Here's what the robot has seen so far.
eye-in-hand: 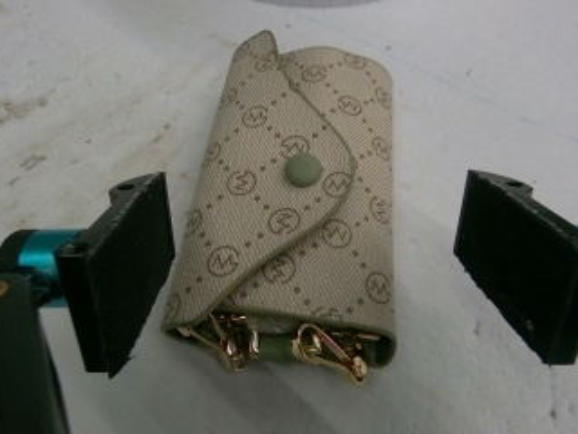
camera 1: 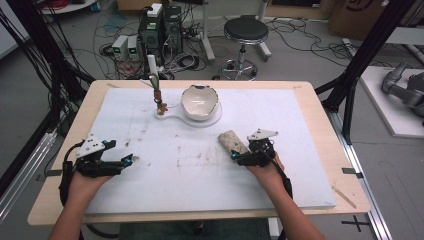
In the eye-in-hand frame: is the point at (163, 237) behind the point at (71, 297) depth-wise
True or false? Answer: True.
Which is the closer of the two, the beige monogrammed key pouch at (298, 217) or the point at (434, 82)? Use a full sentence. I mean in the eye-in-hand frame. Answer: Measured from the camera, the closer of the beige monogrammed key pouch at (298, 217) and the point at (434, 82) is the beige monogrammed key pouch at (298, 217).
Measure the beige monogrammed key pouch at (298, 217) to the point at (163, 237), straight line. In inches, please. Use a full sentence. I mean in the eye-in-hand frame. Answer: distance from the beige monogrammed key pouch at (298, 217) to the point at (163, 237) is roughly 1.4 inches
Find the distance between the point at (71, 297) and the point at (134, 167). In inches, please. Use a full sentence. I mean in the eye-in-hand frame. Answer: The vector from the point at (71, 297) to the point at (134, 167) has a length of 3.2 inches.
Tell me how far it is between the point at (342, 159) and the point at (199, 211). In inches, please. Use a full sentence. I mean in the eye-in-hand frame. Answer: Between the point at (342, 159) and the point at (199, 211), the distance is 1.7 inches.
